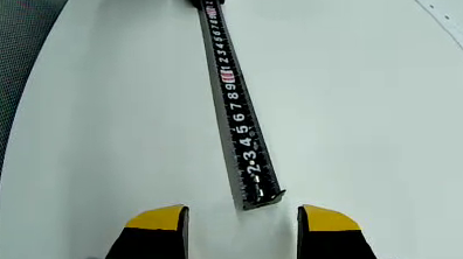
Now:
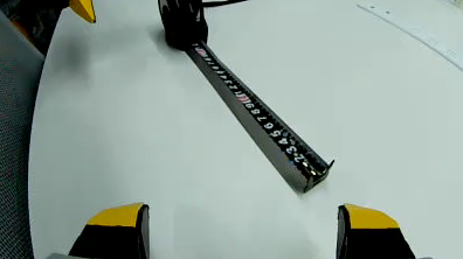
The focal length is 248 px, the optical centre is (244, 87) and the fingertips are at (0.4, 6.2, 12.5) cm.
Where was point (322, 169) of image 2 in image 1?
[271, 193]
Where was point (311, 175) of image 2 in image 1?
[257, 195]
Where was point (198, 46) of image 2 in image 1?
[211, 4]
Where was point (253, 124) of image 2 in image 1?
[221, 110]
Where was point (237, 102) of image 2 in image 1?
[218, 79]
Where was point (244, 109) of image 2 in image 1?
[221, 89]
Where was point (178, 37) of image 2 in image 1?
out of view
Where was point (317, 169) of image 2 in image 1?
[266, 191]
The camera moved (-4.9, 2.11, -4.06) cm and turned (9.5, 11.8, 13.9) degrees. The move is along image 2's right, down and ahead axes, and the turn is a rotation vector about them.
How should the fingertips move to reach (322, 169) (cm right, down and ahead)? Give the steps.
In image 1: (271, 193)
Lens distortion: small
With the camera's turn undone = (271, 193) rotated by (-9.5, -11.8, -13.9) degrees = (252, 239)
Shift in x = 252 − 322 = -70 px
Pixels from centre = 252 − 244 = 8 px
Depth = (focal length × move right − pixels from centre × move ahead) ÷ shift = (248 × (-4.9) − 8 × (-4.06)) ÷ (-70) = (-1215.2 − (-32.48)) ÷ (-70) = -1182.72 ÷ (-70) = 16.9 cm
Right of the camera ≈ 5.7 cm
Down from the camera ≈ 6.1 cm
From the fingertips = (right, down, depth) − fingertips = (5.7, 6.1, 16.9) − (0.4, 6.2, 12.5) = (5.3, -0.1, 4.4) cm
Between the fingers? no
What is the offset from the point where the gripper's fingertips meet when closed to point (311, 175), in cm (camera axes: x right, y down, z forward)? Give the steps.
In image 1: (257, 195)
Lens distortion: small
With the camera's turn undone = (257, 195) rotated by (-9.5, -11.8, -13.9) degrees = (238, 247)
Shift in x = 238 − 311 = -73 px
Pixels from centre = 238 − 244 = -6 px
Depth = (focal length × move right − pixels from centre × move ahead) ÷ shift = (248 × (-4.9) − (-6) × (-4.06)) ÷ (-73) = (-1215.2 − 24.36) ÷ (-73) = -1239.56 ÷ (-73) = 17.0 cm
Right of the camera ≈ 4.9 cm
Down from the camera ≈ 6.5 cm
From the fingertips = (right, down, depth) − fingertips = (4.9, 6.5, 17.0) − (0.4, 6.2, 12.5) = (4.5, 0.3, 4.5) cm
Between the fingers? no
